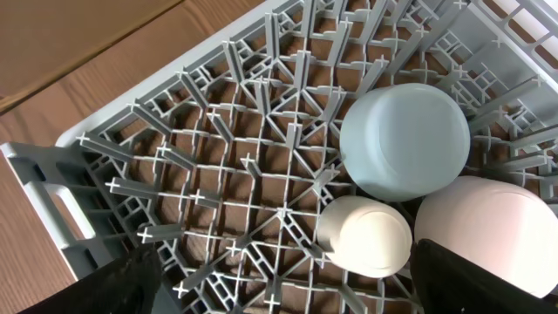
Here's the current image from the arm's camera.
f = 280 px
Work out how far the surface at <196, 207> is from the camera's viewpoint.
33.3 cm
In terms of distance from the camera, by what margin does the surface at <45, 71> exceed the surface at <520, 163>?
9.1 cm
Farther one, the surface at <387, 275> or the surface at <103, 141>?
the surface at <103, 141>
